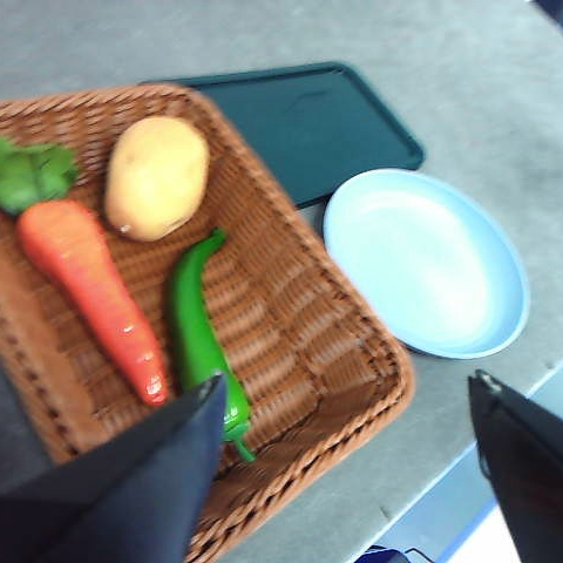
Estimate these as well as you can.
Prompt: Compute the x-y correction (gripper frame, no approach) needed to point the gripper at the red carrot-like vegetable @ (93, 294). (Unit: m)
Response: The gripper should go 0.144 m to the left and 0.040 m down.

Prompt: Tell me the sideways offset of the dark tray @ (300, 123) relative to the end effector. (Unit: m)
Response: About 0.049 m to the left.

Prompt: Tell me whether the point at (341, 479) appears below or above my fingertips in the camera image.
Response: The point at (341, 479) appears below the fingertips in the camera image.

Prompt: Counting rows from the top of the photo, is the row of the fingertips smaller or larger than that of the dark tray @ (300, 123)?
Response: The row number is larger for the fingertips.

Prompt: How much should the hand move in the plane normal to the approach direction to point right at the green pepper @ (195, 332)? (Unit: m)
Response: To center the green pepper @ (195, 332) on the tool axis, the gripper moves 0.091 m to the left and 0.066 m down.

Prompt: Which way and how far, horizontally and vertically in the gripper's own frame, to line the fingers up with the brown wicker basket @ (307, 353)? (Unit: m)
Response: Aligning the claw with the brown wicker basket @ (307, 353) in gripper coordinates takes 0.029 m to the left and 0.101 m down.

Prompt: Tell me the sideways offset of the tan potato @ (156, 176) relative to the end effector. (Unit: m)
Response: About 0.121 m to the left.

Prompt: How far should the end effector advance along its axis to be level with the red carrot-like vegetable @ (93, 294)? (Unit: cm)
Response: Around 16.3 cm forward.

